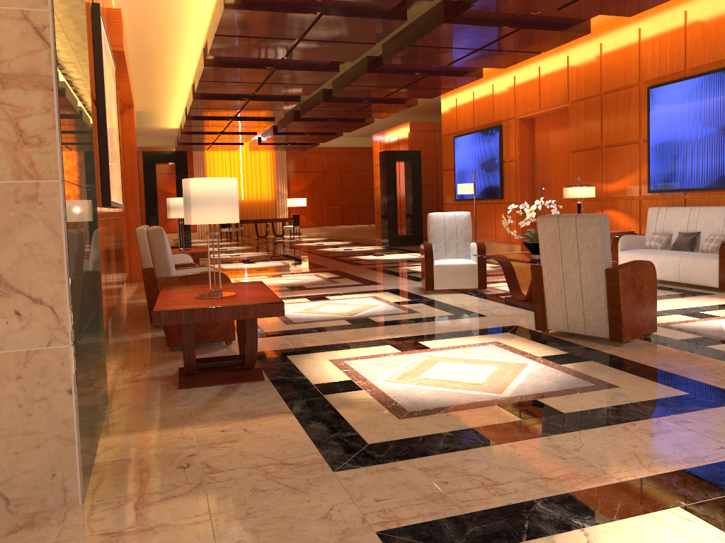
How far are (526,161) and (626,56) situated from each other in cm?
317

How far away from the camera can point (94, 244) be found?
3.24 m

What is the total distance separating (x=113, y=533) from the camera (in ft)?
6.89

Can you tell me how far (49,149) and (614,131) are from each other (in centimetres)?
871

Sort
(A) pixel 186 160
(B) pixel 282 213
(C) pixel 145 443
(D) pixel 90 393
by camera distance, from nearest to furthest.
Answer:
(D) pixel 90 393
(C) pixel 145 443
(A) pixel 186 160
(B) pixel 282 213

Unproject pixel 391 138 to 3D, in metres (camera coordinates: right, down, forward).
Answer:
(0.90, -3.42, 19.78)

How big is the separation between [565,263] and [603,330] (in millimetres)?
557

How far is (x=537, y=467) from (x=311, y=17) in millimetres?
6078

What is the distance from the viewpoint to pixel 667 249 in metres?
8.02

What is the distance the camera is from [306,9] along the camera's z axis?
23.5 ft

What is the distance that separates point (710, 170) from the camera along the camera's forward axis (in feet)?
25.2

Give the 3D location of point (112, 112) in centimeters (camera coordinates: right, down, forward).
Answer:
(-221, -119, 556)

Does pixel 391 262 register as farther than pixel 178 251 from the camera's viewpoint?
Yes

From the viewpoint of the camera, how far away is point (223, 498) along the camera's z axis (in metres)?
2.33

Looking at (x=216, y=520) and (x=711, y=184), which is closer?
(x=216, y=520)

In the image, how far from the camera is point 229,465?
2.63 meters

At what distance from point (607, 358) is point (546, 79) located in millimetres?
7731

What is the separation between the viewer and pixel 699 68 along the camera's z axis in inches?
309

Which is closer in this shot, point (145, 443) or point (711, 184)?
point (145, 443)

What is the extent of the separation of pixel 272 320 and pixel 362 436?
3.24 metres

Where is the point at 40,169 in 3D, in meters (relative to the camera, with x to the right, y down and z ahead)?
(-1.14, -0.27, 2.22)

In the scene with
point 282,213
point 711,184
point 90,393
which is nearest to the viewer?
point 90,393

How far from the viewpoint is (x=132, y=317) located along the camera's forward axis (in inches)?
256
